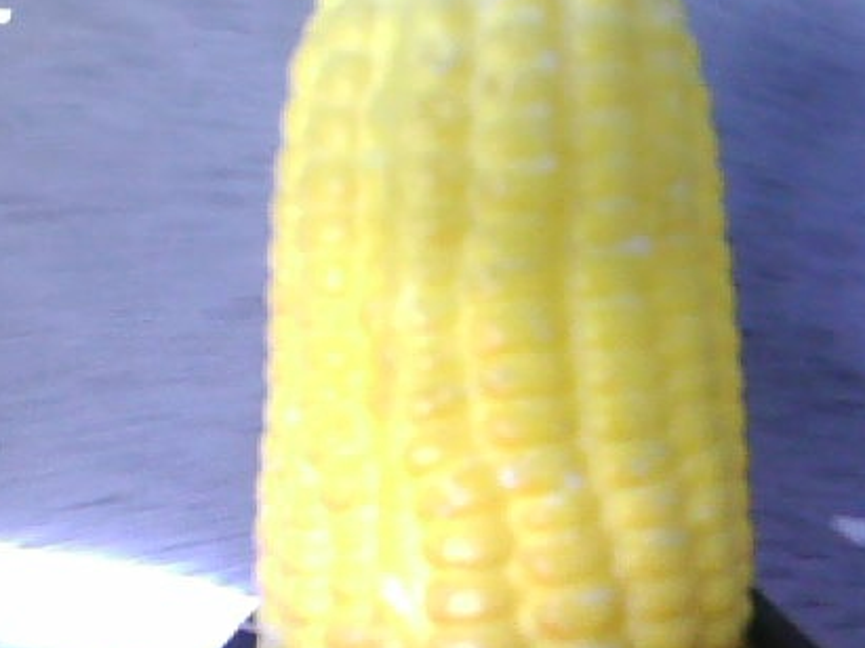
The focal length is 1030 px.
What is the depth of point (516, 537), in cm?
8.1
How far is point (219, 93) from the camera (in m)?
0.217
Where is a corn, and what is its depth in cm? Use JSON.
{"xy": [508, 552], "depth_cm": 8.1}
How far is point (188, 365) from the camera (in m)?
0.216
